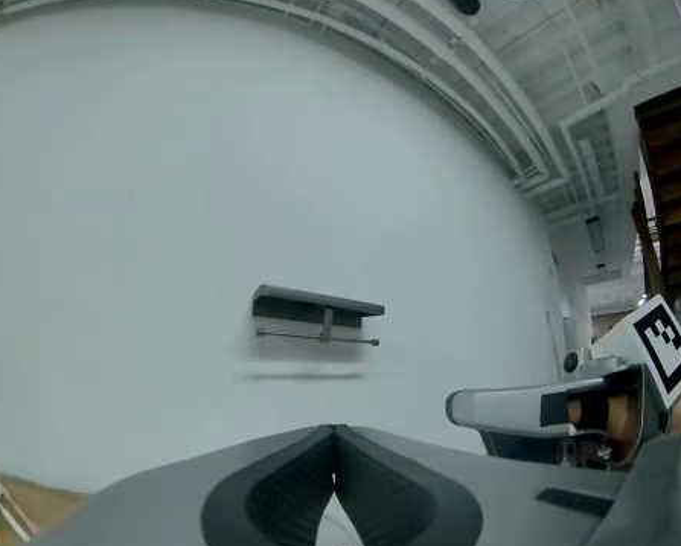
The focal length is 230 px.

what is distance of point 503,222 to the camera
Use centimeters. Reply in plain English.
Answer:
137.5 cm or so.
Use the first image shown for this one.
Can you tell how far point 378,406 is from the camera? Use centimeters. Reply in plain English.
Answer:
Maybe 53.9 cm.
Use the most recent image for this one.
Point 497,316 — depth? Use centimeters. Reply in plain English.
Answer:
Roughly 99.8 cm.
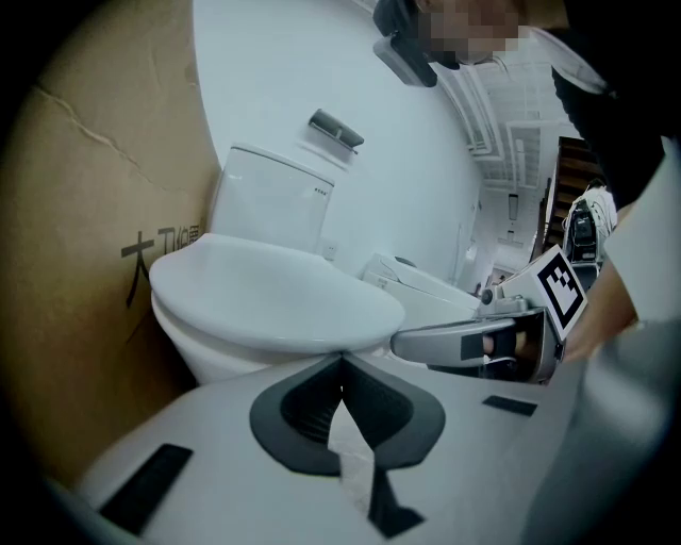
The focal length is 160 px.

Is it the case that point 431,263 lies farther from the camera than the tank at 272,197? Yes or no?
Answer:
yes
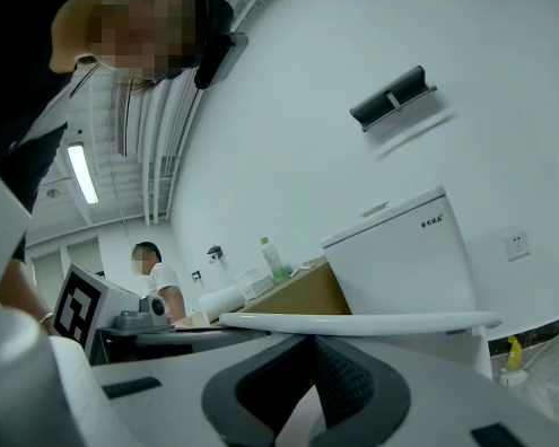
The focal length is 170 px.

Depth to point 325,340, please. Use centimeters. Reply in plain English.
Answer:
Somewhere near 8.1 cm.
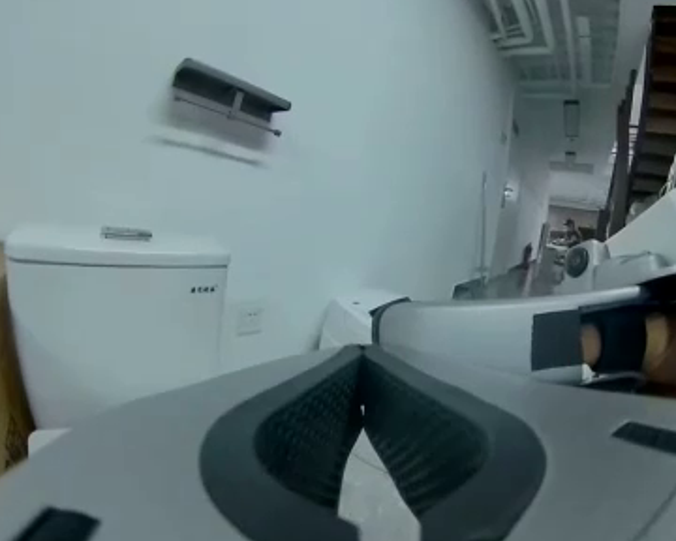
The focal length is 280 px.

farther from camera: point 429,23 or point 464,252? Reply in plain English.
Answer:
I'd go with point 464,252.
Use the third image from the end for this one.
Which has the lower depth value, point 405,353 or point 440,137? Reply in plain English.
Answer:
Point 405,353 is in front.
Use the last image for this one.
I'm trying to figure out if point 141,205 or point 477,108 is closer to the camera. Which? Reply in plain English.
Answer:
Going with point 141,205.
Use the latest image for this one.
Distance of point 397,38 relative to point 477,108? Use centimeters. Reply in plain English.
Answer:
About 107.3 cm.
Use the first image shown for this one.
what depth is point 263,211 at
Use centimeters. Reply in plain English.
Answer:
Roughly 54.2 cm from the viewpoint.
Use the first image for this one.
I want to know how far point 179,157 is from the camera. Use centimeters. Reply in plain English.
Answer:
47.0 cm, roughly.
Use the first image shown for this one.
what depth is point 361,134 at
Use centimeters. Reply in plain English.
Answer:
About 83.4 cm from the camera.
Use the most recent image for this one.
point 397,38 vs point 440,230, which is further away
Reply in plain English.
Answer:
It's point 440,230.
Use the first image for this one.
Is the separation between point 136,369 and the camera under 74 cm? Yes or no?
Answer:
yes
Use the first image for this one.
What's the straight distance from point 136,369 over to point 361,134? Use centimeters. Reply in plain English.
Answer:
I get 98.1 cm.
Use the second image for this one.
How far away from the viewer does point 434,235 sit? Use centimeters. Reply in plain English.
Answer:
Around 149.0 cm.
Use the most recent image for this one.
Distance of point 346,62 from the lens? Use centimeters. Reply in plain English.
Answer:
Roughly 81.9 cm.
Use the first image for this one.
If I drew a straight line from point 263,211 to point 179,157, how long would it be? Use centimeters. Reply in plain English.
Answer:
Looks like 25.4 cm.
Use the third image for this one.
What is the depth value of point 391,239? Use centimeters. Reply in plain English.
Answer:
Close to 33.6 cm.
